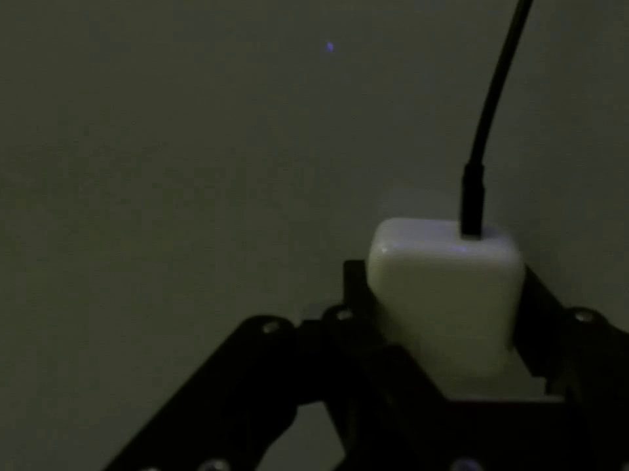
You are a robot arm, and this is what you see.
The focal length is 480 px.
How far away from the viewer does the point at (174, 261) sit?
7.6 inches
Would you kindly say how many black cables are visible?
There is one black cable.
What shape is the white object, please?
A rounded square block
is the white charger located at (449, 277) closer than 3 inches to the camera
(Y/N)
N
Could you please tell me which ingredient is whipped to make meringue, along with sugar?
Egg whites
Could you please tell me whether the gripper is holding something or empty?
Holding something
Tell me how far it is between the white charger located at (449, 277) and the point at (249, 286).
3.3 inches
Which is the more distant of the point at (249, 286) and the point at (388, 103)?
The point at (249, 286)
